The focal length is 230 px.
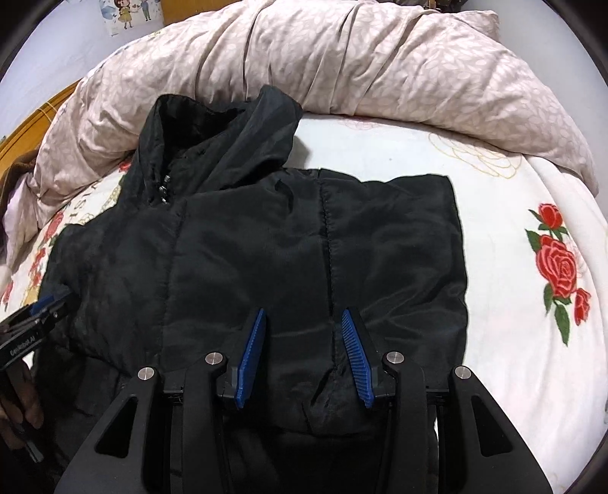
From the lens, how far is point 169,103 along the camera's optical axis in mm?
282

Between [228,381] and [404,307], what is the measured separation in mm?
103

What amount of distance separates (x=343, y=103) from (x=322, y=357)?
41.5 cm

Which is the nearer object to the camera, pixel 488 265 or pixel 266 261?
pixel 266 261

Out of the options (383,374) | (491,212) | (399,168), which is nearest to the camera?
(383,374)

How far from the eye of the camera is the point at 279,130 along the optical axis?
227 mm

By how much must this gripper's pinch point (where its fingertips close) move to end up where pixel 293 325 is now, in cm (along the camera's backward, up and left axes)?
(-0.4, -0.4, 0.6)

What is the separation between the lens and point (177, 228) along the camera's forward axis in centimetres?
14.8

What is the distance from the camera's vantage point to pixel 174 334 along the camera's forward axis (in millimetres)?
125

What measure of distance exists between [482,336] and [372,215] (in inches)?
5.54

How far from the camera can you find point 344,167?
0.28 metres

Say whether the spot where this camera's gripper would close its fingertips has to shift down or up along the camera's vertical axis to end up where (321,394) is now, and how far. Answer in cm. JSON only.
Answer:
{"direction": "down", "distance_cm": 4.2}

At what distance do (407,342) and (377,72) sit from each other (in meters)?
0.41

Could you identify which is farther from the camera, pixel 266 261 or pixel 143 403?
pixel 266 261

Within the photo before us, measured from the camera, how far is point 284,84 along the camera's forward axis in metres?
0.34

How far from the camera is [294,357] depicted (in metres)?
0.13

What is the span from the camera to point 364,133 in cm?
33.8

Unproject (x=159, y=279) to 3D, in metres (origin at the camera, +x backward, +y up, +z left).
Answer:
(-0.130, -0.015, 0.092)

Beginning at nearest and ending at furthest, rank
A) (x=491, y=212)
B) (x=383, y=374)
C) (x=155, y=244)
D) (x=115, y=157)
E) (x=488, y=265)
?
(x=383, y=374) < (x=155, y=244) < (x=488, y=265) < (x=491, y=212) < (x=115, y=157)

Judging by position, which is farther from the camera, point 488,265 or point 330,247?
point 488,265

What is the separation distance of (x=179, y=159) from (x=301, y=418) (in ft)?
1.09

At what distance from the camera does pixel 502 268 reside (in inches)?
6.80

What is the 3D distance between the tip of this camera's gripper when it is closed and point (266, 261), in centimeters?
4.2

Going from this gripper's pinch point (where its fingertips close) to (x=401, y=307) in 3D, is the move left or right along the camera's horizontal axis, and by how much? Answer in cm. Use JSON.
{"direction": "right", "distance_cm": 5.7}

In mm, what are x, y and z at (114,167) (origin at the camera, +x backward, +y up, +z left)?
(-438, 235, 498)

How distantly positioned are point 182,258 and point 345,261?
0.338ft

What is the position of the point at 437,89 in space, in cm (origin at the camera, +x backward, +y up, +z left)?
(-26.3, 27.2, -22.1)
